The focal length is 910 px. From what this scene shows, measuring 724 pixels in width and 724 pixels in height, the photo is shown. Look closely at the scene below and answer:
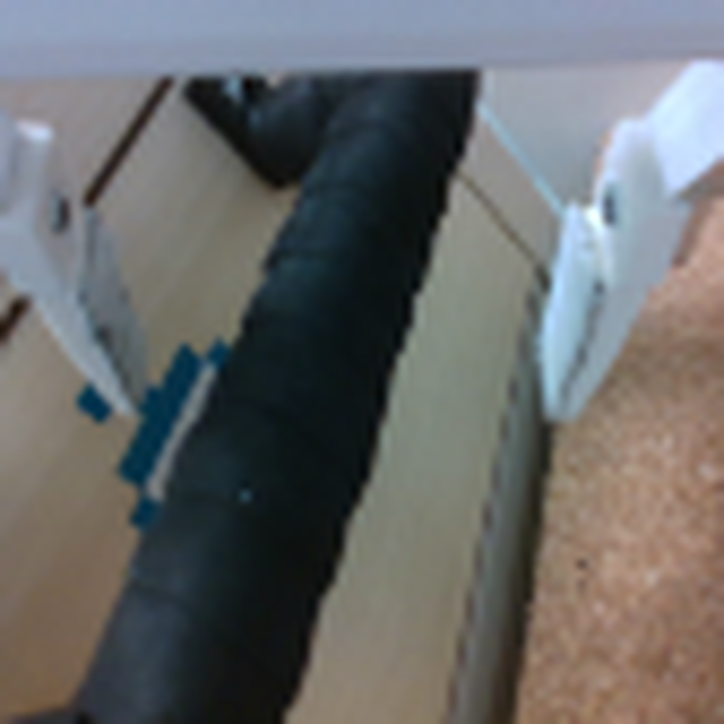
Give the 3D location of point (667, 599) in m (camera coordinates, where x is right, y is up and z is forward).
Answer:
(0.083, -0.066, 0.256)

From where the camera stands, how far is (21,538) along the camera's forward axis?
18.7 cm

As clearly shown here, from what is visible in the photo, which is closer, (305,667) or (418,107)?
(305,667)

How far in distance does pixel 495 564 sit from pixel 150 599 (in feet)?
0.598

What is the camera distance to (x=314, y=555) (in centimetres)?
13.8

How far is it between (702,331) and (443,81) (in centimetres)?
15.8

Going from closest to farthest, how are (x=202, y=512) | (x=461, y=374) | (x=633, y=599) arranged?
1. (x=202, y=512)
2. (x=633, y=599)
3. (x=461, y=374)

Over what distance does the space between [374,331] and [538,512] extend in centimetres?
17.1

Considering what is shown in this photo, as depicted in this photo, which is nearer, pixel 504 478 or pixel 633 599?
pixel 633 599

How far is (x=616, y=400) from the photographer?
1.014 feet

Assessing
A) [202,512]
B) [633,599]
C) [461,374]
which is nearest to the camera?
[202,512]

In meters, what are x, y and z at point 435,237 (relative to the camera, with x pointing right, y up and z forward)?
(0.013, 0.026, 0.186)

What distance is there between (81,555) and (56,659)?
21 mm

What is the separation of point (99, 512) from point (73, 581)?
0.016 metres

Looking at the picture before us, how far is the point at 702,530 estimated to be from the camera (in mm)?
263

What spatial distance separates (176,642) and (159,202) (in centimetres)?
13.7

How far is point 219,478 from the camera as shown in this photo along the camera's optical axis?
0.452 feet

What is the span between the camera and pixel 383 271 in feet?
0.549

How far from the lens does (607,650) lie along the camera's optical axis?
25.6cm

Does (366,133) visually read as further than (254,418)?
Yes

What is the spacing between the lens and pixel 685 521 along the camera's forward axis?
0.879ft

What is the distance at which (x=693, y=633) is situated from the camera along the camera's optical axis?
24.5cm

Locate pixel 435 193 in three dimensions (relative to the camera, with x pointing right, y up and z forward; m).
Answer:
(0.013, 0.035, 0.184)
